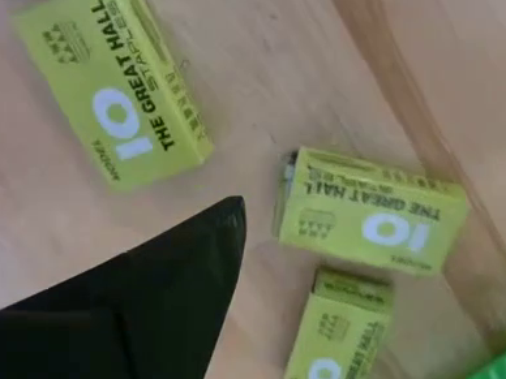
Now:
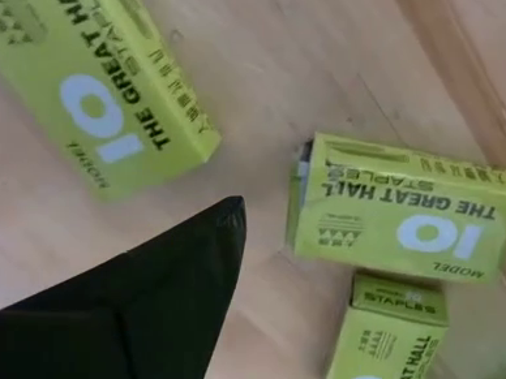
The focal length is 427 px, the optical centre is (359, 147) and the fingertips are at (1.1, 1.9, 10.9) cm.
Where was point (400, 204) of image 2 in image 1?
[365, 203]
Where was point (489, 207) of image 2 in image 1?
[436, 209]
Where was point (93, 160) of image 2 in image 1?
[110, 157]
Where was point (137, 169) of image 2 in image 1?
[146, 166]
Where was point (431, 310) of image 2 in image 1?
[379, 300]
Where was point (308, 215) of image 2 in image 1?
[291, 209]
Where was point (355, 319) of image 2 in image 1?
[316, 304]
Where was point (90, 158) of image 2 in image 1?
[108, 155]
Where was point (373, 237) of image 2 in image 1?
[343, 230]
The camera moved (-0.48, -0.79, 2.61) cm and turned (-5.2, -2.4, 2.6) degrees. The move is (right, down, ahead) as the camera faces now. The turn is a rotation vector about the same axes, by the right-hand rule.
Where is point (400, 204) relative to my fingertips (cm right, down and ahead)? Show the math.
In image 1: (365, 203)
Lens distortion: small
With the camera's turn undone = (365, 203) rotated by (5.2, 2.4, -2.6) degrees = (384, 163)
Shift in y = 163 - 204 = -41 px
Pixels from centre = 163 - 147 = 16 px
Depth = (focal length * move down - pixels from centre * move ahead) / shift = (427 * (-0.79) - 16 * 2.61) / (-41) = (-337.33 - 41.76) / (-41) = -379.09 / (-41) = 9.2 cm
Right of the camera = (x - centre x) * depth / focal length = (400 - 359) * 9.2 / 427 = 0.9 cm
Down from the camera = (y - centre y) * depth / focal length = (204 - 147) * 9.2 / 427 = 1.2 cm
Offset = (right, down, depth) - fingertips = (0.9, 1.2, 9.2) - (1.1, 1.9, 10.9) = (-0.2, -0.7, -1.7) cm
Between the fingers? maybe
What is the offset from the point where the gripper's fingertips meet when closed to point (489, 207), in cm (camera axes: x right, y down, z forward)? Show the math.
In image 1: (436, 209)
Lens distortion: small
With the camera's turn undone = (436, 209) rotated by (5.2, 2.4, -2.6) degrees = (456, 166)
Shift in y = 166 - 207 = -41 px
Pixels from centre = 166 - 147 = 19 px
Depth = (focal length * move down - pixels from centre * move ahead) / shift = (427 * (-0.79) - 19 * 2.61) / (-41) = (-337.33 - 49.59) / (-41) = -386.92 / (-41) = 9.4 cm
Right of the camera = (x - centre x) * depth / focal length = (489 - 359) * 9.4 / 427 = 2.9 cm
Down from the camera = (y - centre y) * depth / focal length = (207 - 147) * 9.4 / 427 = 1.3 cm
Offset = (right, down, depth) - fingertips = (2.9, 1.3, 9.4) - (1.1, 1.9, 10.9) = (1.8, -0.6, -1.5) cm
Between the fingers? maybe
